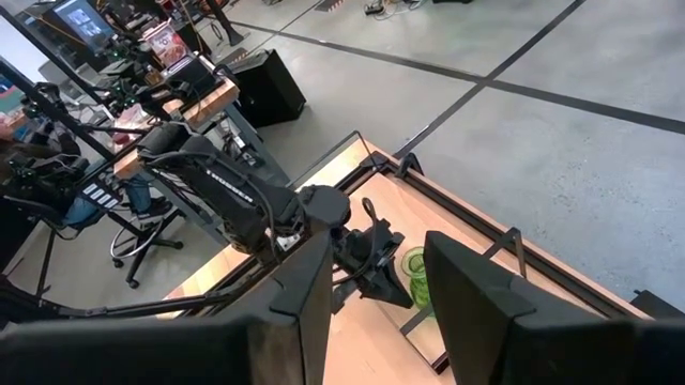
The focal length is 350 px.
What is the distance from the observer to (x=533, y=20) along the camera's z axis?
2.599m

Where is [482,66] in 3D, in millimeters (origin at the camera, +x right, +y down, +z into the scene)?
(1042, -904, 2525)

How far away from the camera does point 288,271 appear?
3.07 inches

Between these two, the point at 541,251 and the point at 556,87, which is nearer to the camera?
the point at 541,251

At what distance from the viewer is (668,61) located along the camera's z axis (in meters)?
1.800

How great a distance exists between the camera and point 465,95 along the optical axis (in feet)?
7.788

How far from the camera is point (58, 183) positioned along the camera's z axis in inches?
79.61

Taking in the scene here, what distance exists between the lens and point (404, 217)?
724 millimetres

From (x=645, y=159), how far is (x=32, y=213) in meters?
3.186

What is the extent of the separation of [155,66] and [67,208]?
39.10 inches

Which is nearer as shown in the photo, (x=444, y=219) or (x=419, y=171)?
(x=444, y=219)

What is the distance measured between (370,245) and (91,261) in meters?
3.332

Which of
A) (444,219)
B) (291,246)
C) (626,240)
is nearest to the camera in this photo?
(444,219)

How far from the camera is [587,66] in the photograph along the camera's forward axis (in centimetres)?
204.4

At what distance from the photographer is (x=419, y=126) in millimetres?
2382

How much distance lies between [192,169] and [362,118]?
7.600 ft

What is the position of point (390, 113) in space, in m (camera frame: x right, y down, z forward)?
(0.381, -0.580, 2.640)

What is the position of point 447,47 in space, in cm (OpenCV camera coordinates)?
(91.5, -121.0, 292.6)

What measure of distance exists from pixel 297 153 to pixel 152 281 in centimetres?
140.4

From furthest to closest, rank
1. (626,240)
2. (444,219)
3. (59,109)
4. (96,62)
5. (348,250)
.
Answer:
(96,62)
(59,109)
(626,240)
(444,219)
(348,250)

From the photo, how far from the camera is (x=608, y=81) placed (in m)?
1.891

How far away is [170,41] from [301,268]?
8.088 feet

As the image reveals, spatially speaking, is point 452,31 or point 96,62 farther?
point 96,62
